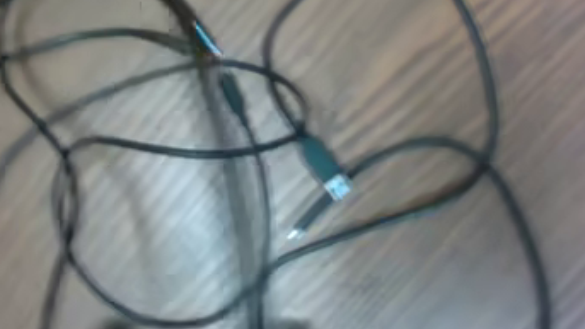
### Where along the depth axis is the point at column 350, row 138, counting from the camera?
~34.9 cm.

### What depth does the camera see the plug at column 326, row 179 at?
~34.5 cm.

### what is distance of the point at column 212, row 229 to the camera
~35.3 cm.

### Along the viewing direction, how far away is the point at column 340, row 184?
~34.6 cm.

